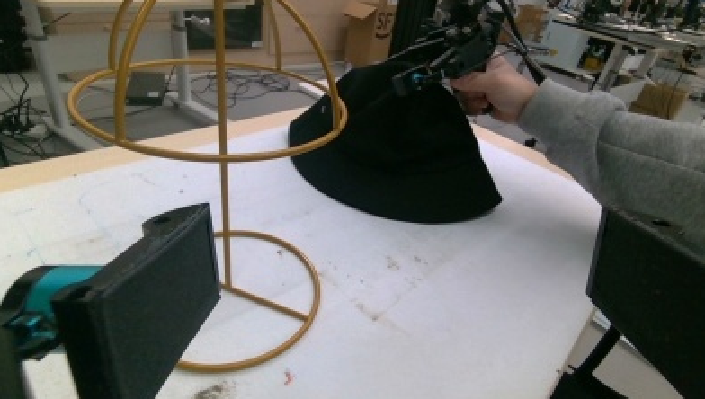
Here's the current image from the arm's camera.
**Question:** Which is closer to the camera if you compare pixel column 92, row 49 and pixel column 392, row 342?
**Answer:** pixel column 392, row 342

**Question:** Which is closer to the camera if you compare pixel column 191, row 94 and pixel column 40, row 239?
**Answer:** pixel column 40, row 239

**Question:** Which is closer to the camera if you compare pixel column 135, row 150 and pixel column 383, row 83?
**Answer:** pixel column 135, row 150

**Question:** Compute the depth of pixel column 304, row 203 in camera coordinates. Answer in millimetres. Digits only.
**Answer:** 479

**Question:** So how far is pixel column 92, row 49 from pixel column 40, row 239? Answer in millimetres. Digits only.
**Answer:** 1508

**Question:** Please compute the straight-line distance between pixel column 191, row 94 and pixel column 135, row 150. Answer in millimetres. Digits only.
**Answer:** 2310

